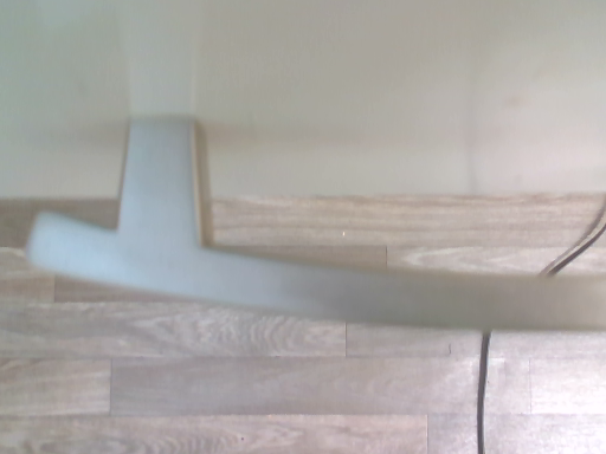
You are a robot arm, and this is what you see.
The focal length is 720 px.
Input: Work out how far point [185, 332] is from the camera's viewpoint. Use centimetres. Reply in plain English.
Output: Point [185, 332] appears at a camera distance of 86.5 cm.
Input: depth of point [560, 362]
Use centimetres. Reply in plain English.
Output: In camera coordinates, point [560, 362] has a depth of 85.7 cm.
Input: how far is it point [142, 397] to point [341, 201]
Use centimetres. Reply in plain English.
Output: distance from point [142, 397] to point [341, 201] is roughly 33.5 cm
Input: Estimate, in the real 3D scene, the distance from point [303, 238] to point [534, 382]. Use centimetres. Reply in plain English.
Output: The distance separating point [303, 238] and point [534, 382] is roughly 32.7 cm.
